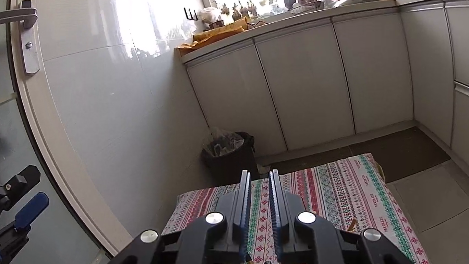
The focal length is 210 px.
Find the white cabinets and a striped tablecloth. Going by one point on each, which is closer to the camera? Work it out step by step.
White cabinets: at (304, 91), depth ≈ 105.1 cm
Striped tablecloth: at (346, 187), depth ≈ 47.8 cm
Depths: 47.8 < 105.1
Closer to the camera: striped tablecloth
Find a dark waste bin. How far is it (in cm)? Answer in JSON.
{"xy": [229, 154], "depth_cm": 94.6}
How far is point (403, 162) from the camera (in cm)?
86.5
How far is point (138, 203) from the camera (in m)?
0.554
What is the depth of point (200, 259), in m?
0.056
